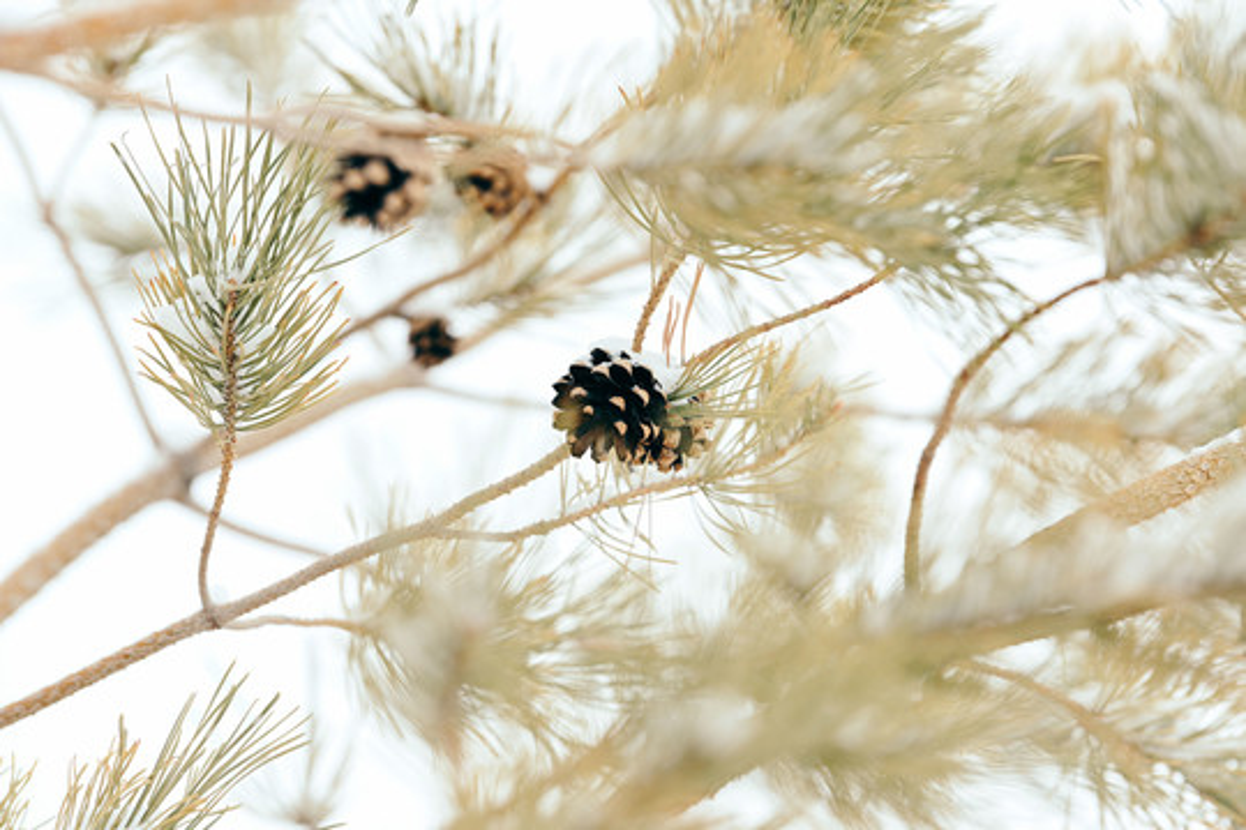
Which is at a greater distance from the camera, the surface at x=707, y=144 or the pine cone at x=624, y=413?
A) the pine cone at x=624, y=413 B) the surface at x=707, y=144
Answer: A)
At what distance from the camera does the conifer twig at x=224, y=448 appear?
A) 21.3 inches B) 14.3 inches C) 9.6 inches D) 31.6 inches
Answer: A)
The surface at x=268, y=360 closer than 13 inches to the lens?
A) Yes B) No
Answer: B)
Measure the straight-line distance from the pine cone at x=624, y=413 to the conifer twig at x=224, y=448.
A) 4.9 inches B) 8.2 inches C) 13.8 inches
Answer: A)
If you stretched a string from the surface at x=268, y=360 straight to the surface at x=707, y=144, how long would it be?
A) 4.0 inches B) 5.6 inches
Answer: B)
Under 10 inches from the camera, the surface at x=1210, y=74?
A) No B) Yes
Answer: A)
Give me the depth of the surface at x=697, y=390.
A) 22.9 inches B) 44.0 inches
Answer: A)
